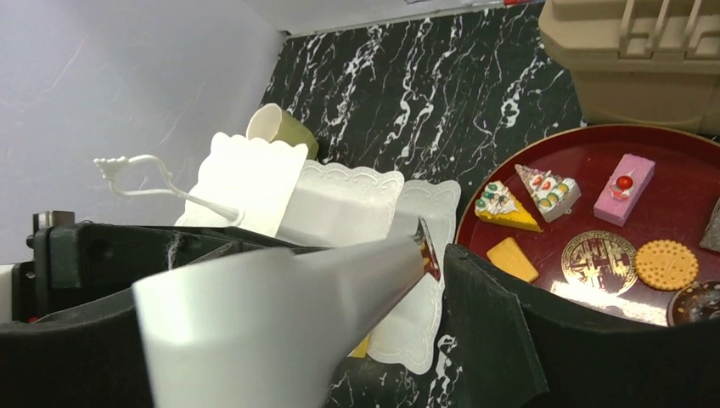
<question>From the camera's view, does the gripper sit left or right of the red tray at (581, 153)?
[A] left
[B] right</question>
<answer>A</answer>
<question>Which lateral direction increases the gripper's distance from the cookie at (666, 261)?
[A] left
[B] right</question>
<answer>A</answer>
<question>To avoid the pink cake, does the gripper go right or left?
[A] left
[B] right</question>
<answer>A</answer>
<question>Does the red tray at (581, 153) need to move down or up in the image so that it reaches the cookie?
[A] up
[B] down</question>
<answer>B</answer>
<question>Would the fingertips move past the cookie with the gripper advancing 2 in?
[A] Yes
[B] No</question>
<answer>B</answer>
